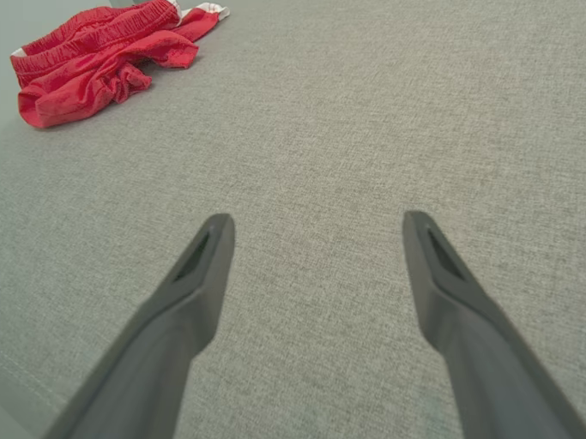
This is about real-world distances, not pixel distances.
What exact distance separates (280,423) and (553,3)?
32.5cm

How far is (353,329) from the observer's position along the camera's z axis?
18.6 centimetres

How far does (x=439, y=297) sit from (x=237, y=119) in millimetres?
247

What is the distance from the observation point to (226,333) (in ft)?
0.686

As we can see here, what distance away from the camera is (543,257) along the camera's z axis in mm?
173

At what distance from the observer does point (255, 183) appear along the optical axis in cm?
25.6

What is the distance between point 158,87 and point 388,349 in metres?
0.309

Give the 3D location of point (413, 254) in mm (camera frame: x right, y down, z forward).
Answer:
(28, 8, 97)

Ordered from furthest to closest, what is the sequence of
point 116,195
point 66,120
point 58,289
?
point 66,120
point 116,195
point 58,289

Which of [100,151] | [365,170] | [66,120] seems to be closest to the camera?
[365,170]

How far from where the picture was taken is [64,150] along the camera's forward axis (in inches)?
14.20

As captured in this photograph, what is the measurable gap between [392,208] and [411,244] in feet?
0.375

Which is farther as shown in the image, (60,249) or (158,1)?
(158,1)

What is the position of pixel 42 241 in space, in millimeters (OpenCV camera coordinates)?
(-176, 15, 300)

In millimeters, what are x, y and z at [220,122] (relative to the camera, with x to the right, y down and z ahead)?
(-52, -71, 307)

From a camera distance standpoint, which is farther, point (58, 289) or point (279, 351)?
point (58, 289)

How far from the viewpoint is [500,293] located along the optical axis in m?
0.171

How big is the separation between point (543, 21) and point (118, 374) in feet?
1.076

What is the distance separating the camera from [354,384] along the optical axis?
17.5cm

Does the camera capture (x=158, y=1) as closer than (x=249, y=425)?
No

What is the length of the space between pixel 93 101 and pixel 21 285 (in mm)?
170

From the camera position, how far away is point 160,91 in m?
0.371

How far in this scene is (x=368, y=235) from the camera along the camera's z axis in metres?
0.208
